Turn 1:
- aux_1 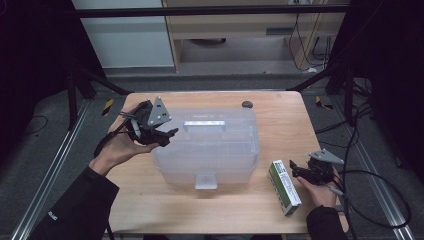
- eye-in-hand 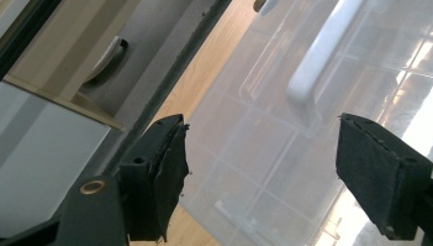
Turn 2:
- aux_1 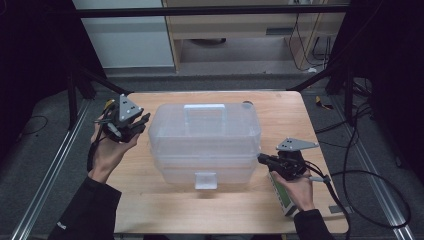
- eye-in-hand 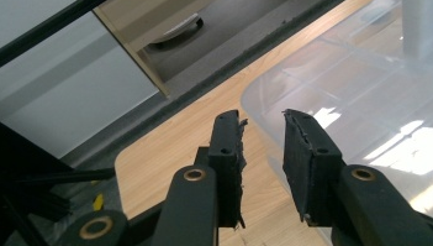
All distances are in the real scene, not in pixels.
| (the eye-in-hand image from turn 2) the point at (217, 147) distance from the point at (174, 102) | 1.49 metres. |
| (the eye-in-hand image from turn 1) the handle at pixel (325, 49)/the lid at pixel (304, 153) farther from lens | The lid. |
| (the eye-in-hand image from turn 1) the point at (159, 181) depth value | 0.08 metres. |
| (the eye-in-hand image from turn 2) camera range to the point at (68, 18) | 0.90 metres. |
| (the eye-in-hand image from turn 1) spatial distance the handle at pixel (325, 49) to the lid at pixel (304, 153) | 0.23 metres. |
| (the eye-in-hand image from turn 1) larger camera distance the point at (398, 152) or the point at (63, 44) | The point at (63, 44). |
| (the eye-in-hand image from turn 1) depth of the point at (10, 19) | 1.07 metres. |
